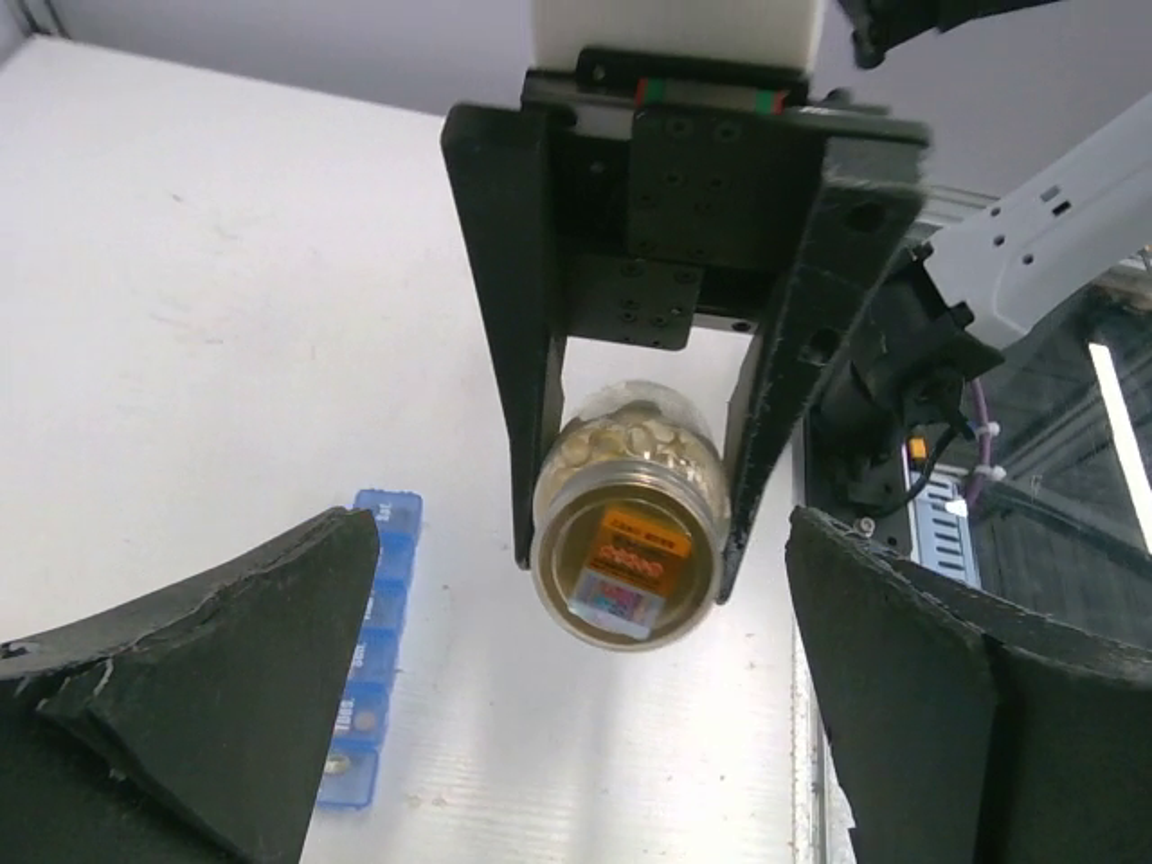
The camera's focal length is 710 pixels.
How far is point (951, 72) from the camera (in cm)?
58.9
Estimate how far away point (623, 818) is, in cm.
36.7
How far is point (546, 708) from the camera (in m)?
0.391
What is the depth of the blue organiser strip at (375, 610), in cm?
37.3
